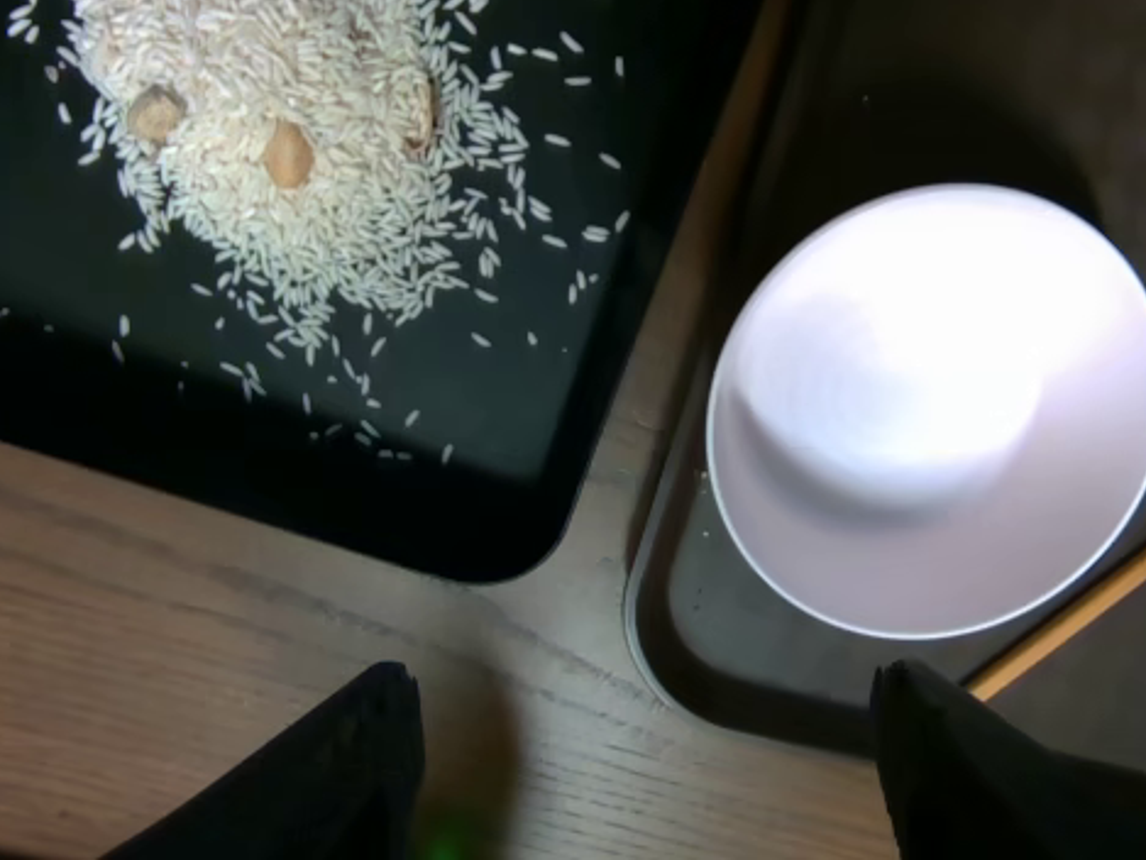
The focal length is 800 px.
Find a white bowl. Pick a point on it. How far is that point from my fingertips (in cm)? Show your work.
Where the fingertips would meet: pixel (633, 702), depth: about 9.5 cm
White bowl: pixel (937, 411), depth: about 24.3 cm
Ahead = object depth - fingertip depth = 24.3 - 9.5 = 14.8 cm
Right of the fingertips: about 9.1 cm
Down from the fingertips: about -3.7 cm
Distance = sqrt(ahead^2 + right^2 + down^2) = sqrt(14.8^2 + 9.1^2 + (-3.7)^2) = 17.8 cm
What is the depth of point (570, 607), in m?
0.266
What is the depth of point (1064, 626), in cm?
27.0
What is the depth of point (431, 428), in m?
0.243
